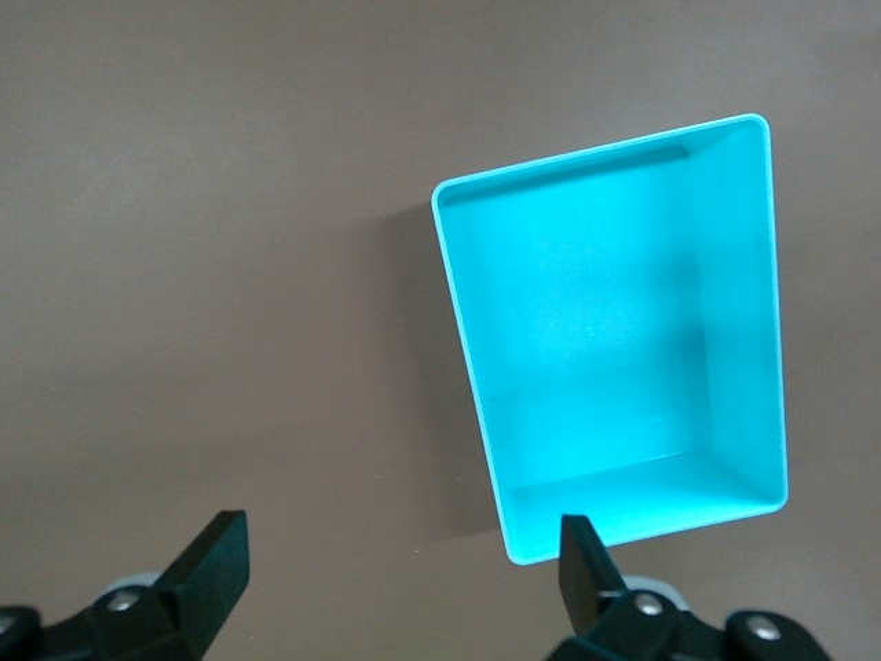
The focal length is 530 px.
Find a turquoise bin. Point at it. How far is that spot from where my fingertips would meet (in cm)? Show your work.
Where the fingertips would meet: at (408, 526), depth ≈ 16.4 cm
Turquoise bin: at (613, 267), depth ≈ 48.7 cm
Forward = object depth - fingertip depth = 48.7 - 16.4 = 32.3 cm
Right of the fingertips ≈ 16.6 cm
Down from the fingertips ≈ -11.9 cm
Straight-line distance = sqrt(forward^2 + right^2 + down^2) = sqrt(32.3^2 + 16.6^2 + (-11.9)^2) = 38.2 cm
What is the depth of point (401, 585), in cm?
56.5
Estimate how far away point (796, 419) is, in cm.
53.2
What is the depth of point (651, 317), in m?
0.500
